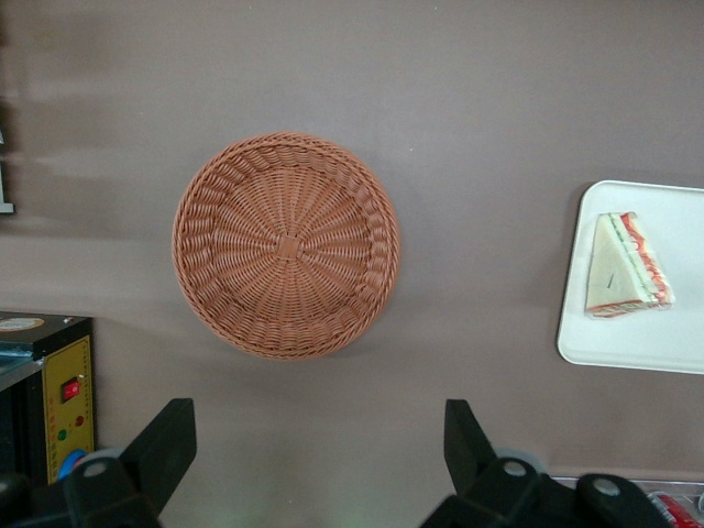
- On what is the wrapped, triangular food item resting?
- The wrapped sandwich is resting on a white rectangular tray.
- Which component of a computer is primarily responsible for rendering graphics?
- The graphics processing unit (GPU)
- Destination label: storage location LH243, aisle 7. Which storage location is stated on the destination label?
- The stated storage location is LH243.
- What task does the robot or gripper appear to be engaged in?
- It may be preparing to move the sandwich between the tray and the basket, although nothing is currently being grasped.
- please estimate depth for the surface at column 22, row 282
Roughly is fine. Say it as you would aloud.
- sixty-one centimetres
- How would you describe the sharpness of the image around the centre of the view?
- Reasonably sharp and in focus
